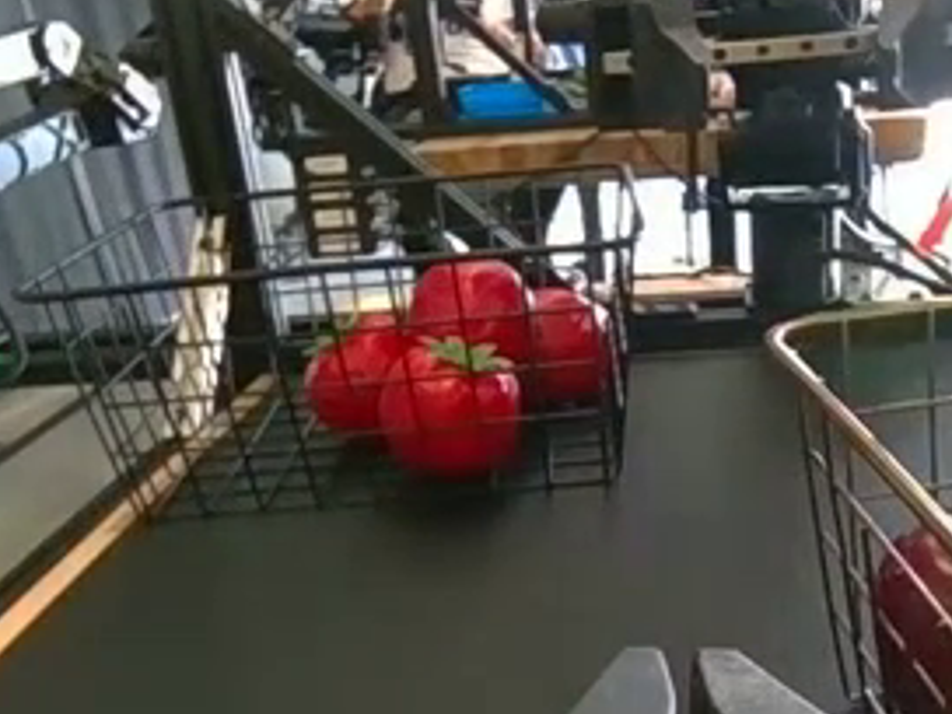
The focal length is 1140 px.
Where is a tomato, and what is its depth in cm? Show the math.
Location: (453, 390)
Endpoints: (379, 407), (519, 407)
Size in the image = 519 - 379 = 140 px
True size: about 7.0 cm
Distance = focal length * true size / size in the image = 1140 * 7.0 / 140 = 57.0 cm
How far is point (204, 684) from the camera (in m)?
0.408
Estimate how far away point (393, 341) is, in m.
0.581
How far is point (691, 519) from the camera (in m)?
0.498
